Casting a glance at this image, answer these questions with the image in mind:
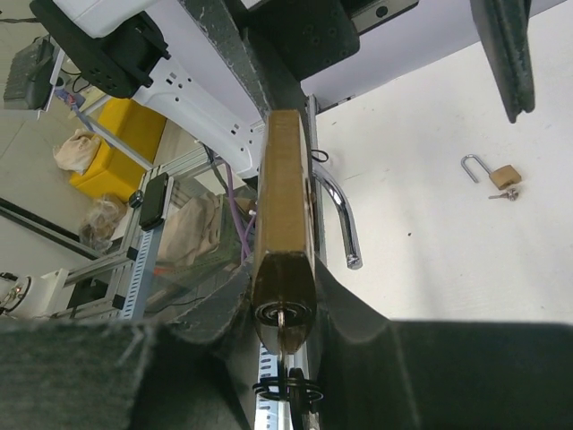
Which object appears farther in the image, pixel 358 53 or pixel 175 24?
pixel 358 53

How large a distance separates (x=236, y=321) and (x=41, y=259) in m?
2.70

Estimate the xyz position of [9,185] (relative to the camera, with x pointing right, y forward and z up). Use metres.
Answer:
(-1.772, 2.193, 0.200)

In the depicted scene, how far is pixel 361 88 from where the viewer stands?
2.622ft

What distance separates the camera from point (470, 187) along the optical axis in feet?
1.62

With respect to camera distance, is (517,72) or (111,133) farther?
(111,133)

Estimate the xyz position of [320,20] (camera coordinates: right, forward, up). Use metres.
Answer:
(0.016, 0.175, 0.100)

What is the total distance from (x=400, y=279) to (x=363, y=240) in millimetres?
89

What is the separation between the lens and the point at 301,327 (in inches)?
3.52

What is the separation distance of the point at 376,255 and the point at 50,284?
33.92 inches

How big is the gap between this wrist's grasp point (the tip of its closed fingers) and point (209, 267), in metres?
0.91

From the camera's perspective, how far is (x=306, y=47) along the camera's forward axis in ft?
0.61

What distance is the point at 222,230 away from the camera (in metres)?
1.03

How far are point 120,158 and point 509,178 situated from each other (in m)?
2.59

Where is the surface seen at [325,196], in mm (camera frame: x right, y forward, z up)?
(68, 628, 37)

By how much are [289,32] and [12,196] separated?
2.67 meters

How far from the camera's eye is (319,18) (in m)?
0.17

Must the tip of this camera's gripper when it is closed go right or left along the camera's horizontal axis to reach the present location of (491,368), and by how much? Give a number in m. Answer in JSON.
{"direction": "right", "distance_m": 0.020}

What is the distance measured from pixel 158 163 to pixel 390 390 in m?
2.99

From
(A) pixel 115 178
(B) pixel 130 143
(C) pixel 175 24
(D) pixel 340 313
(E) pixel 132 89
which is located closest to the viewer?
(D) pixel 340 313

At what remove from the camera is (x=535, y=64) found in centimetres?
54.1

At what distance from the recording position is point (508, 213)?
1.470 feet

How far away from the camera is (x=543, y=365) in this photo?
3.2 cm

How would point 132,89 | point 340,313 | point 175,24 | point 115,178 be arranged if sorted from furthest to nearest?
point 115,178 > point 175,24 > point 132,89 > point 340,313

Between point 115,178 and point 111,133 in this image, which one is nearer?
point 111,133

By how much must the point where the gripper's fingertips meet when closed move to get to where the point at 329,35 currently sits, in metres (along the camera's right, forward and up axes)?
(0.024, 0.032, 0.113)

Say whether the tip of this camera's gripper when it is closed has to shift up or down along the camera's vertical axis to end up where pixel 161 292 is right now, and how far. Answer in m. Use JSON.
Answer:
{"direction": "down", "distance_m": 0.176}
